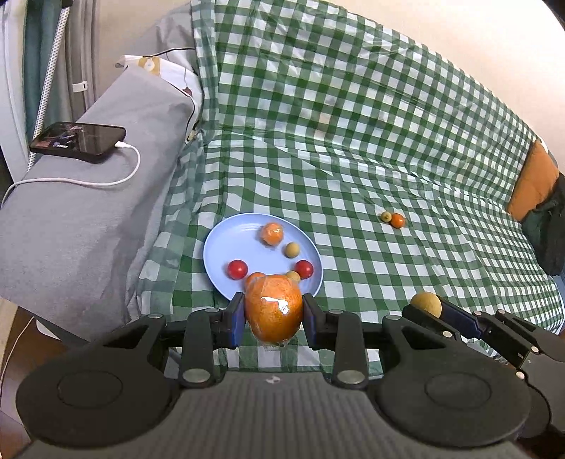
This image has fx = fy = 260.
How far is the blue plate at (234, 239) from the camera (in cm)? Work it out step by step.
True size: about 19.8 cm
Opposite edges: (203, 257), (318, 252)
Size in the image = sqrt((318 - 203)^2 + (257 - 252)^2) = 115 px
Distance = focal length * true size / size in the image = 260 * 19.8 / 115 = 44.8 cm
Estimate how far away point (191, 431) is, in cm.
4.0
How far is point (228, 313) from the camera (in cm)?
10.7
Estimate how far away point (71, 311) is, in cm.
19.5
